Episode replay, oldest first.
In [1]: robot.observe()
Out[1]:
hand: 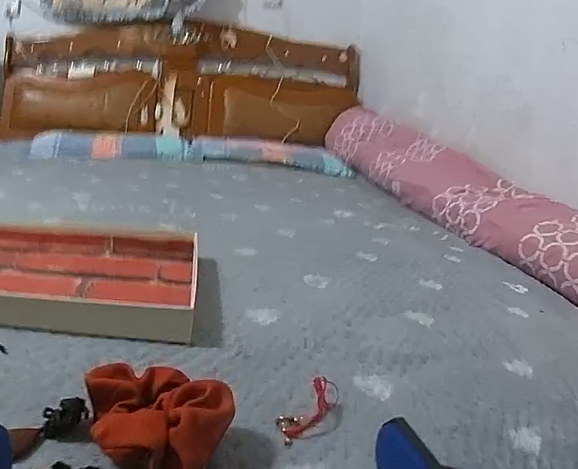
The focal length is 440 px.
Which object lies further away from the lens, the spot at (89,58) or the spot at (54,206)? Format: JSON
{"estimate": "spot at (89,58)"}
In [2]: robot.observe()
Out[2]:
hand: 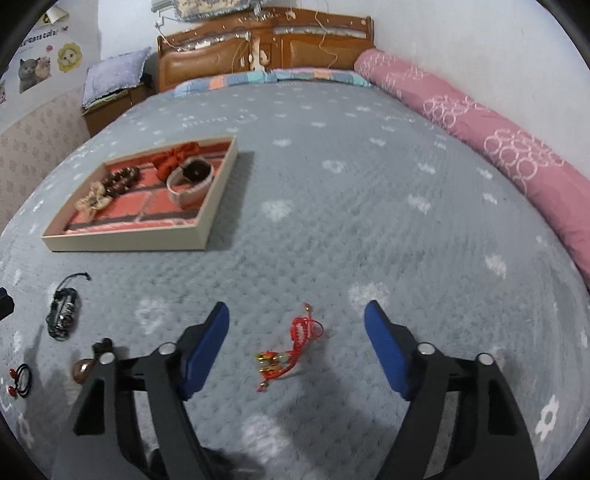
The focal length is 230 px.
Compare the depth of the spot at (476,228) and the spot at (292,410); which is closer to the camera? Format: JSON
{"estimate": "spot at (292,410)"}
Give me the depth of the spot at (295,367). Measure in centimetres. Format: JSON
{"estimate_cm": 14.6}
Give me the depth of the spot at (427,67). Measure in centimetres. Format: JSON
{"estimate_cm": 80.2}
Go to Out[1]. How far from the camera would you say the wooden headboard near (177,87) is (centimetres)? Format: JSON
{"estimate_cm": 195.9}
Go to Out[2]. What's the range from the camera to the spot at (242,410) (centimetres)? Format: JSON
{"estimate_cm": 12.2}
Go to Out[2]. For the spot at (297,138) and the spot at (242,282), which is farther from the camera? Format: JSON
{"estimate": "spot at (297,138)"}
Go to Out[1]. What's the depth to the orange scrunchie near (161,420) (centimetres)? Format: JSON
{"estimate_cm": 21.7}
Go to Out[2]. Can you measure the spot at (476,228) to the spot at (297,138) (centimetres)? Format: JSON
{"estimate_cm": 36.3}
